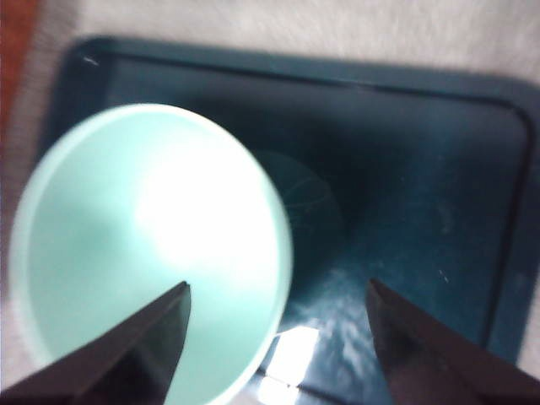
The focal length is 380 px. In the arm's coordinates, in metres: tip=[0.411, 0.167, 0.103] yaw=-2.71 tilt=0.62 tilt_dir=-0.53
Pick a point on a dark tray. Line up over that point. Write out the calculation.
Dark tray: pixel (403, 172)
Where the gripper would land: (290, 289)
Error right in the picture ≈ 0.036 m
Error up in the picture ≈ 0.048 m
Picture right, in the arm's axes = (cos(yaw), sin(yaw)) = (cos(-2.71), sin(-2.71)) = (-0.908, -0.418)
Picture up, in the arm's axes = (-sin(yaw), cos(yaw)) = (0.418, -0.908)
Move = error right · picture right + error up · picture up = 0.036 · (-0.908, -0.418) + 0.048 · (0.418, -0.908) = (-0.013, -0.059) m
New position = tip + move = (0.411, 0.167) + (-0.013, -0.059) = (0.398, 0.108) m
Length of the move = √((-0.013)² + (-0.059)²) = 0.060 m
Lined up already (within 0.02 m)? 0.060 ≥ 0.02, so no
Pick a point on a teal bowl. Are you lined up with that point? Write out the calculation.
Teal bowl: pixel (147, 200)
Where the gripper would land: (290, 289)
Error right in the picture ≈ -0.084 m
Error up in the picture ≈ 0.038 m
Picture right, in the arm's axes = (cos(yaw), sin(yaw)) = (cos(-2.71), sin(-2.71)) = (-0.908, -0.418)
Picture up, in the arm's axes = (-sin(yaw), cos(yaw)) = (0.418, -0.908)
Move = error right · picture right + error up · picture up = -0.084 · (-0.908, -0.418) + 0.038 · (0.418, -0.908) = (0.092, 0.001) m
New position = tip + move = (0.411, 0.167) + (0.092, 0.001) = (0.503, 0.168) m
Length of the move = √(0.092² + 0.001²) = 0.092 m
Lined up (within 0.02 m)? 0.092 ≥ 0.02, so no
